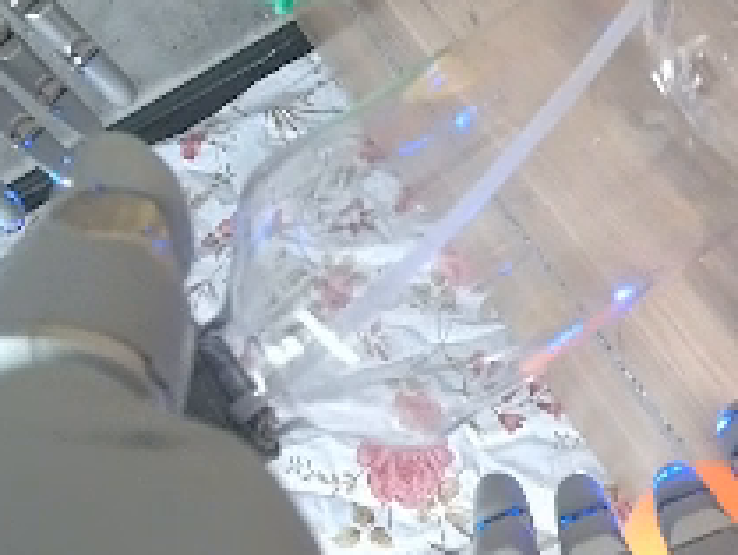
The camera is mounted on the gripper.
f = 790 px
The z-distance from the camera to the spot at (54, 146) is 46.9 cm.
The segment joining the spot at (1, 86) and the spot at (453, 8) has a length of 22.0 cm.
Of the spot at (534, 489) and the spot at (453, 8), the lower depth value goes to the spot at (453, 8).
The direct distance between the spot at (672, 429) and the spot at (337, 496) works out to 40.0 cm.
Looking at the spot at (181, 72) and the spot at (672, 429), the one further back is the spot at (181, 72).
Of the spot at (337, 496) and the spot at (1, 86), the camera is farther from the spot at (337, 496).
